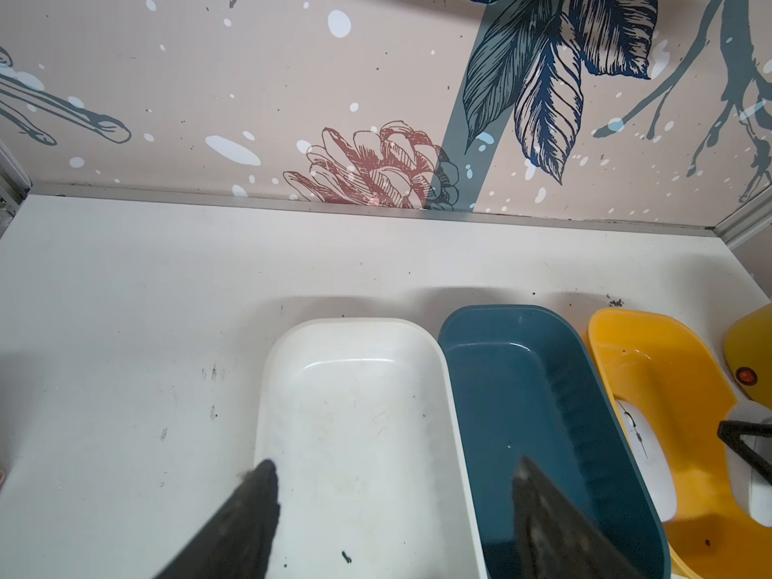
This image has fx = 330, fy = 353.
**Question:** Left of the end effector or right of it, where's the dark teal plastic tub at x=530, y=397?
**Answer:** I'd say right.

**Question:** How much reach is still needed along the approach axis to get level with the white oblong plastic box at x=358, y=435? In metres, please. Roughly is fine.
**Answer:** 0.16 m or so.

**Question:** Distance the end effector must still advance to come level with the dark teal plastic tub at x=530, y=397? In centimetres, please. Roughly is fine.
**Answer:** Approx. 22 cm.

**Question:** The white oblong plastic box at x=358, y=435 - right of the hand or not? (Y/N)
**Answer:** N

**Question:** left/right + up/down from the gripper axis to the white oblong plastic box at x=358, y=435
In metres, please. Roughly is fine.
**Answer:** Move the gripper 0.03 m left and 0.18 m down.

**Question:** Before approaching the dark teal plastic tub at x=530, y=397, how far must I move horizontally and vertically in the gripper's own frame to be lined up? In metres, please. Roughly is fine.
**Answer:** The in-plane displacement from the gripper axis to the dark teal plastic tub at x=530, y=397 amounts to 0.16 m right and 0.19 m down.

